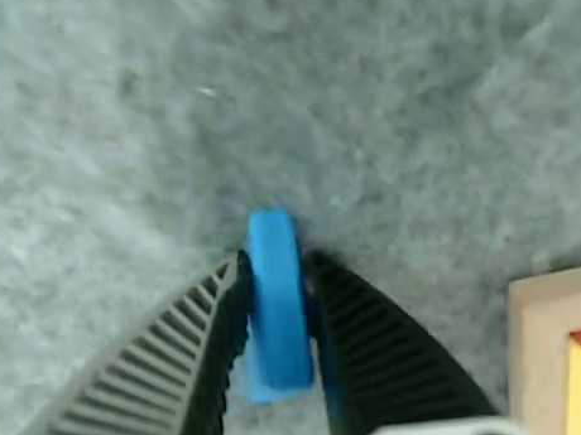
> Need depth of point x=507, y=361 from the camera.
0.133 m
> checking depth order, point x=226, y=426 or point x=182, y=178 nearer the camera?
point x=182, y=178
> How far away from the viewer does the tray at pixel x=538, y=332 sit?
0.118 m
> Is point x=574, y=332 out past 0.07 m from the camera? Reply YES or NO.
YES
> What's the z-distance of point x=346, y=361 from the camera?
0.092 m
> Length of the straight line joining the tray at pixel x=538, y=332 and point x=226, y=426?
0.072 m
